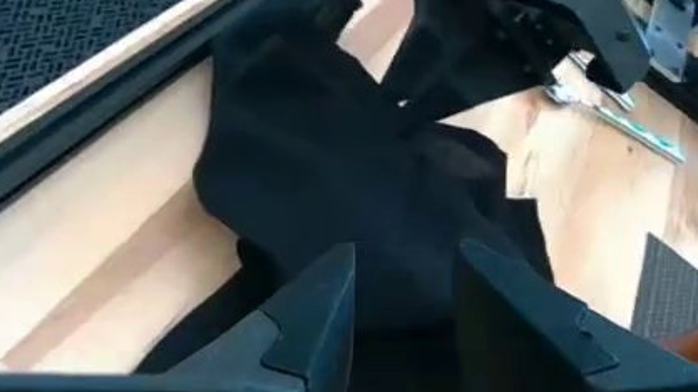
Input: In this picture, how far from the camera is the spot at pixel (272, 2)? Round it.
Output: 37 centimetres or so.
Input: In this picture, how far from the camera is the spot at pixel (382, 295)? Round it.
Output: 24 centimetres or so.
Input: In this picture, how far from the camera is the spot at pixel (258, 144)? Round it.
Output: 26 centimetres or so.
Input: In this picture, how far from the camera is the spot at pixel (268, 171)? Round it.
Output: 25 centimetres or so.
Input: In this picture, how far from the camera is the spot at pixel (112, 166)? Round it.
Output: 29 centimetres or so.
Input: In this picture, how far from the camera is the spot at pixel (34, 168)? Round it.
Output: 27 centimetres or so.
